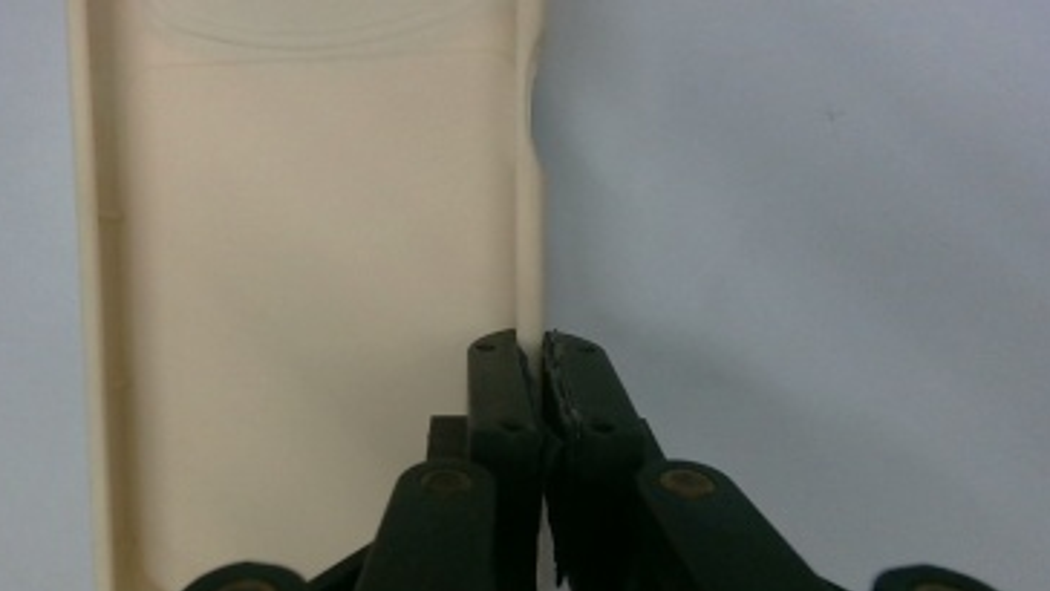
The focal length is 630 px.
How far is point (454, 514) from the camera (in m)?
0.062
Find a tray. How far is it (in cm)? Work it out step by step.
Location: (310, 197)
Edges: (85, 321), (540, 321)
Size in the image = 540 - 85 = 455 px
True size ≈ 7.1 cm
Distance = focal length × true size / size in the image = 630 × 7.1 / 455 = 9.8 cm
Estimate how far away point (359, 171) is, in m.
0.095
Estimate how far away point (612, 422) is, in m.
0.070
